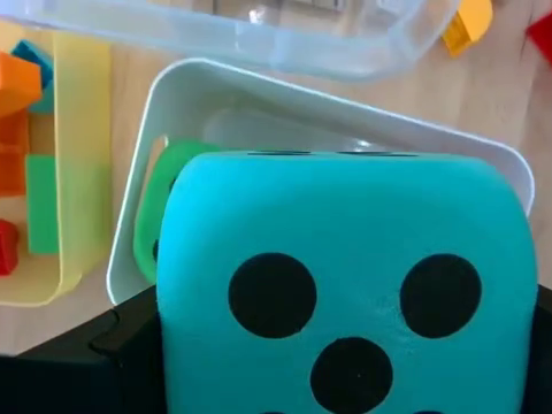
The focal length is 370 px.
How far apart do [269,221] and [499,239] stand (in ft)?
0.14

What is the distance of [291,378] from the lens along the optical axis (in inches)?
2.72

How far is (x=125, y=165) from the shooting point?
272mm

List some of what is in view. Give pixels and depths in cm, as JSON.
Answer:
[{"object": "white bin", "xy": [328, 106], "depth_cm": 19.4}]

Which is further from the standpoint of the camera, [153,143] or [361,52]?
[153,143]

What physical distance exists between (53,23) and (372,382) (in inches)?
5.48

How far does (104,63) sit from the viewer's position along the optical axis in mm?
256

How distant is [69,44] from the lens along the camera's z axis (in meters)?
0.21

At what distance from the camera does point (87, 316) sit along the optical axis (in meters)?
0.28

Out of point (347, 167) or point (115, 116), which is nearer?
point (347, 167)

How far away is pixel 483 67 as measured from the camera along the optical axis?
0.24 metres

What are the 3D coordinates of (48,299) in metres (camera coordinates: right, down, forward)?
(-0.129, 0.053, 0.217)

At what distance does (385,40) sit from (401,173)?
0.202 feet

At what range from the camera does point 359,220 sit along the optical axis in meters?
0.07

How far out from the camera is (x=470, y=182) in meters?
0.07

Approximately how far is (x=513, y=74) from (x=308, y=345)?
10.27 inches

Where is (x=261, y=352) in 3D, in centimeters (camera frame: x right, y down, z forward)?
(-0.3, 2.7, 6.9)

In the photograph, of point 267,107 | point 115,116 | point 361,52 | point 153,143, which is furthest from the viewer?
point 115,116
